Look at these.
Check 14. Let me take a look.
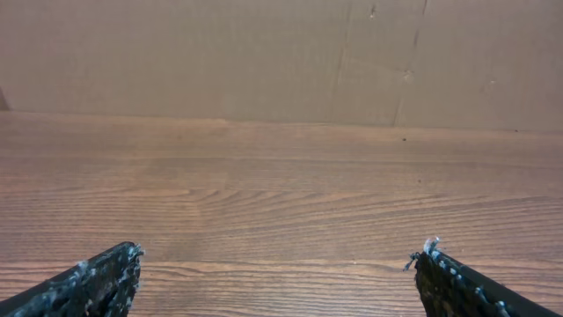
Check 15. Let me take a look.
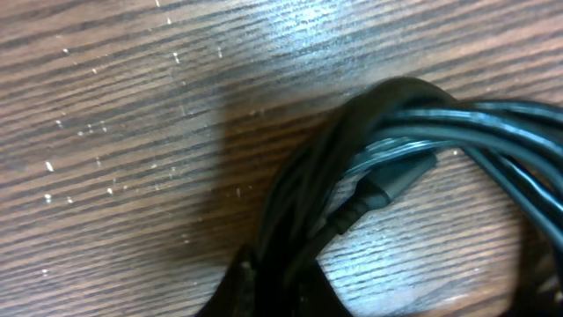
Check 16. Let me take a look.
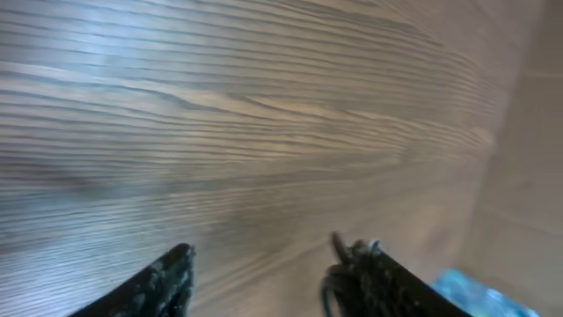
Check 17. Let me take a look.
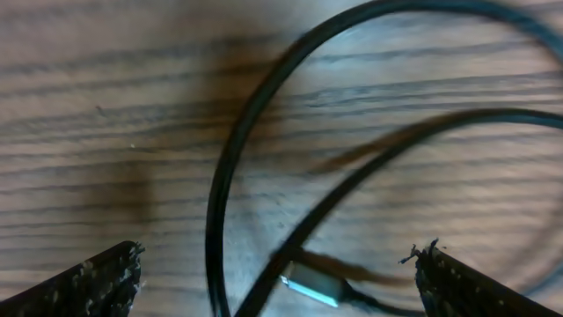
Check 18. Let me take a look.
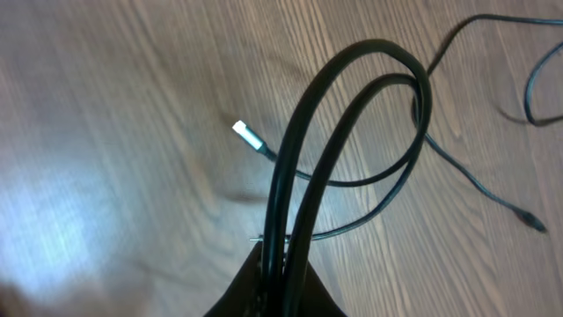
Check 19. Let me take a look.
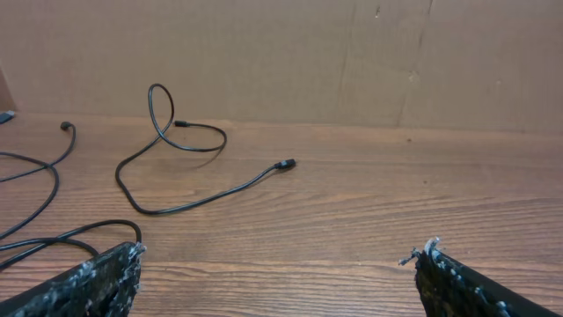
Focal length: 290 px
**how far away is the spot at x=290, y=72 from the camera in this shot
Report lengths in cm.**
57.8cm

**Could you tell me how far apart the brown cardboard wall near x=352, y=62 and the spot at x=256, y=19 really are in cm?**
20.4cm

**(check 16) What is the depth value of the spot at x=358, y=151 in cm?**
37.4cm

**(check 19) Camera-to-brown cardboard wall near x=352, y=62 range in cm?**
57.4cm

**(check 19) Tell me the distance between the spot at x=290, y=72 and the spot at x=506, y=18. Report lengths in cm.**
43.0cm

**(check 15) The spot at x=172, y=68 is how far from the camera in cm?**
8.4cm

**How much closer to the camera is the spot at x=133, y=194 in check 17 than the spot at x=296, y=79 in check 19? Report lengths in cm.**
48.2cm

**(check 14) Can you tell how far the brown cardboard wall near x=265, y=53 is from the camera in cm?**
55.8cm

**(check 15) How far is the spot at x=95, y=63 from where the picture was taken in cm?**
8.3cm

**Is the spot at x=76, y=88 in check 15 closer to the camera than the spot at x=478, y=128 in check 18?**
yes

